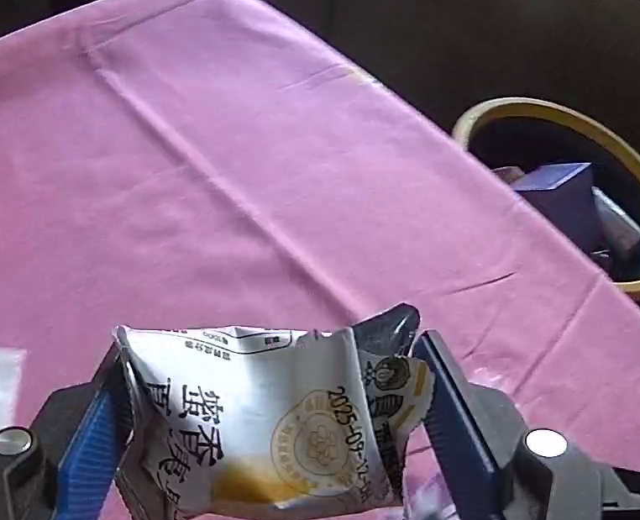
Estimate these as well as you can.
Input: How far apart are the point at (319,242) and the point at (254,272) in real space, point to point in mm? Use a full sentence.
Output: Taking depth into account, the point at (319,242) and the point at (254,272) are 40 millimeters apart.
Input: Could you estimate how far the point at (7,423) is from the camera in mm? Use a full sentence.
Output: The range from the camera to the point at (7,423) is 190 millimeters.
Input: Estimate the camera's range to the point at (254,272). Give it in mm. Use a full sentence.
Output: The photo places the point at (254,272) at a depth of 257 millimeters.
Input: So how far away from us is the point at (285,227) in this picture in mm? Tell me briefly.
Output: The point at (285,227) is at a depth of 277 millimeters.
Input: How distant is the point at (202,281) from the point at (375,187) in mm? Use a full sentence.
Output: distance from the point at (375,187) to the point at (202,281) is roughly 117 millimeters
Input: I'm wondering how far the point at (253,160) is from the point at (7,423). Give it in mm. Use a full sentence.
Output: The Euclidean distance from the point at (7,423) to the point at (253,160) measures 202 millimeters.
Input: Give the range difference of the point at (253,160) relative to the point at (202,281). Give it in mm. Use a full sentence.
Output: Measured from the camera, the point at (253,160) sits behind the point at (202,281) by 55 millimeters.
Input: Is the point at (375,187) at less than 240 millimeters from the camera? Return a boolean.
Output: False
